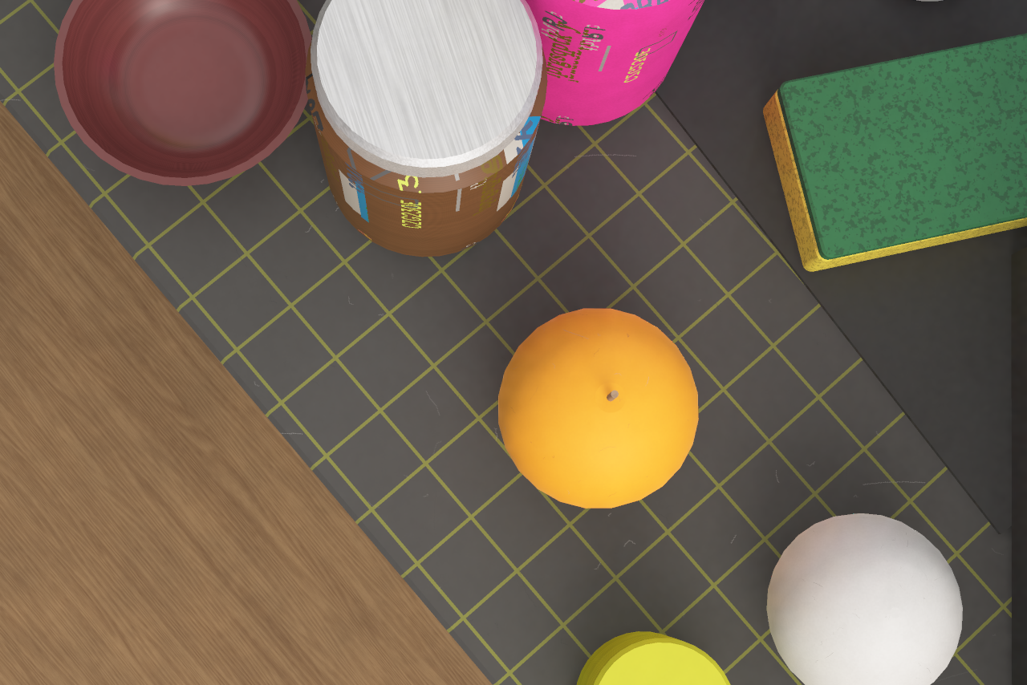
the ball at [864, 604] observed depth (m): 0.450
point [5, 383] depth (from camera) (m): 1.144
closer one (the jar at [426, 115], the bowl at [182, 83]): jar
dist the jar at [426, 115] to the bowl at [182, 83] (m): 0.155
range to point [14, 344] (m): 1.150
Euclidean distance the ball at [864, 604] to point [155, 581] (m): 0.800
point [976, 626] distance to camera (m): 0.517
